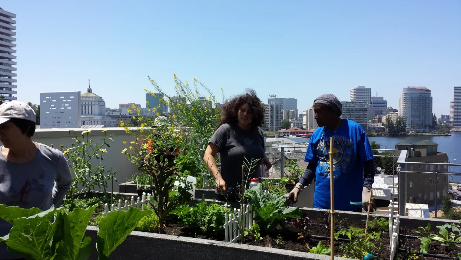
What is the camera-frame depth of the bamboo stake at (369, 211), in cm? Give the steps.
Opposite edges: (372, 189), (364, 238)
Real size parallel to the image plane ≈ 32.2 cm
Size in the image = √((372 - 364)² + (238 - 189)²) = 50 px
Focal length ≈ 350 px
Distance = focal length · real size / size in the image = 350 · 32.2 / 50 = 225.4 cm
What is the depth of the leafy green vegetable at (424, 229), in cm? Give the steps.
Opposite edges: (414, 230), (429, 230)
Real size parallel to the image plane ≈ 10.7 cm
Size in the image = 429 - 414 = 15 px
Distance = focal length · real size / size in the image = 350 · 10.7 / 15 = 249.7 cm
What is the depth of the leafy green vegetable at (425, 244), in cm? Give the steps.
Opposite edges: (427, 236), (422, 252)
Real size parallel to the image plane ≈ 10.1 cm
Size in the image = √((427 - 422)² + (252 - 236)²) = 17 px
Distance = focal length · real size / size in the image = 350 · 10.1 / 17 = 207.9 cm
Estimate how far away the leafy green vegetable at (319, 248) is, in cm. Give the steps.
Opposite edges: (309, 250), (330, 252)
Real size parallel to the image plane ≈ 12.4 cm
Size in the image = √((330 - 309)² + (252 - 250)²) = 21 px
Distance = focal length · real size / size in the image = 350 · 12.4 / 21 = 206.7 cm
